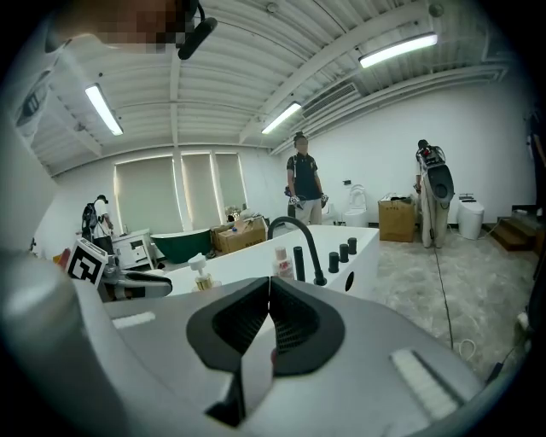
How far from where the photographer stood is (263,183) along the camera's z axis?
3652mm

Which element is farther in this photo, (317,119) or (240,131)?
(240,131)

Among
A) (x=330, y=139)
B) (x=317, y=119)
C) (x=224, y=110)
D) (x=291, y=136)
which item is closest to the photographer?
(x=224, y=110)

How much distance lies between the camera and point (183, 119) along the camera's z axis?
5.835 feet

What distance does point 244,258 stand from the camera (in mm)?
855

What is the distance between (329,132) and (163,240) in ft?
13.185

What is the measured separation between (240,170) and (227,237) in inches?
84.02

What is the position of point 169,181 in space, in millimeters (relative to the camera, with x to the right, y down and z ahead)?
(-2322, -771, 2438)

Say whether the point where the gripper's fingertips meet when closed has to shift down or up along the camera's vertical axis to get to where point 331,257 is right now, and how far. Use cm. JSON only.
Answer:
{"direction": "down", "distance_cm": 11.3}

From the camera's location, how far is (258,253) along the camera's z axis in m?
0.893

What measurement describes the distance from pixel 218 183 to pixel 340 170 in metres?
2.884

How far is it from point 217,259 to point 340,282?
800 mm

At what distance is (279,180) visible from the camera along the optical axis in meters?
3.912

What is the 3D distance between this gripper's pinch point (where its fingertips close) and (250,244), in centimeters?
205.1

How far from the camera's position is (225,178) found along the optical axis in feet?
10.365

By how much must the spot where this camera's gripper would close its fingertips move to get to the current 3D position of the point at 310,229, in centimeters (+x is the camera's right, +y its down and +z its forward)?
(39.0, 8.2, 111.5)

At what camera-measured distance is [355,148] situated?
7.157ft

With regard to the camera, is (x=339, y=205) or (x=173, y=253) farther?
(x=339, y=205)

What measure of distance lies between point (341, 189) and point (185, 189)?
11.720ft

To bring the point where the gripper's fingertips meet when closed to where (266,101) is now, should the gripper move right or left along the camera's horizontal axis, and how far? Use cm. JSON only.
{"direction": "left", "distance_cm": 8.2}

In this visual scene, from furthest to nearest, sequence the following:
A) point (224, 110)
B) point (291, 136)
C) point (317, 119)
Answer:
point (291, 136), point (317, 119), point (224, 110)

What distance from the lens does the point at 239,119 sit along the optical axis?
2.296 metres

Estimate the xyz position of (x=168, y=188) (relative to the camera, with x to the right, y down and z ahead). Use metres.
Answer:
(-2.330, -0.612, 2.437)

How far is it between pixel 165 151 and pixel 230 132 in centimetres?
159.8

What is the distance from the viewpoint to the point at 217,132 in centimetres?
253.8

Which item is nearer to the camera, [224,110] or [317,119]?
[224,110]

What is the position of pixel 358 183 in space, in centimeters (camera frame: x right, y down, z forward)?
(178.7, -64.3, 231.9)
